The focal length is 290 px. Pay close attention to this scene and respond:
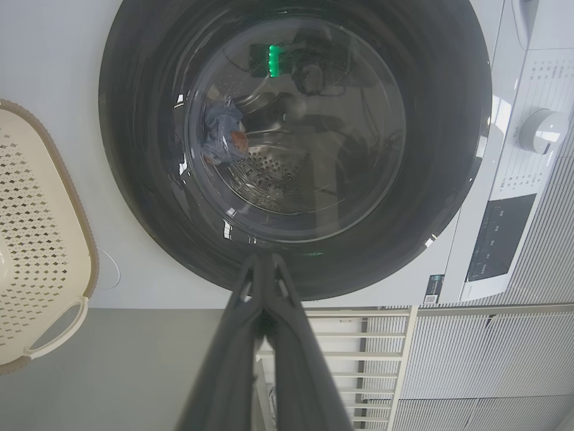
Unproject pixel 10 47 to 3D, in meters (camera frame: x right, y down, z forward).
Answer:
(-0.361, -0.222, 0.355)

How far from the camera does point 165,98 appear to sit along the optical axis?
0.365 m

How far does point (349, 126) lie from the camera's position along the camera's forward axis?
1.345 ft

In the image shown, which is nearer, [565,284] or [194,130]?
[194,130]

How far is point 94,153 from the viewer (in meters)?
0.416

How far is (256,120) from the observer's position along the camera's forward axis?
0.425m

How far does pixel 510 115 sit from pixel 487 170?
0.238 feet

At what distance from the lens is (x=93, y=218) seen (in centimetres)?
46.6

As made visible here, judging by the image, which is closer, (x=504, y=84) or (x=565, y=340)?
(x=504, y=84)

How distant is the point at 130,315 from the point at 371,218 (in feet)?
2.255

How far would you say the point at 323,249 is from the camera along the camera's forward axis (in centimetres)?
45.5

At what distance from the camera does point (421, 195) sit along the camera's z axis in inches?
15.66

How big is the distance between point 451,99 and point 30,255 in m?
0.638

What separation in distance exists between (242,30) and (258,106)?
92 mm

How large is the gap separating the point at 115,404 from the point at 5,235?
48.6cm

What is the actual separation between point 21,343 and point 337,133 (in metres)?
0.497

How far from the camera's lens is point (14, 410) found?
0.407 meters

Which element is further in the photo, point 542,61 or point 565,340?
point 565,340

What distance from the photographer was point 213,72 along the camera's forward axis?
0.376 metres

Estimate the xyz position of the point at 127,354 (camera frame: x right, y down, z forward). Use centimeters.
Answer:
(-41.7, 36.6, 72.1)

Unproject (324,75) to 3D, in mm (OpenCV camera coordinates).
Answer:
(50, -183, 388)
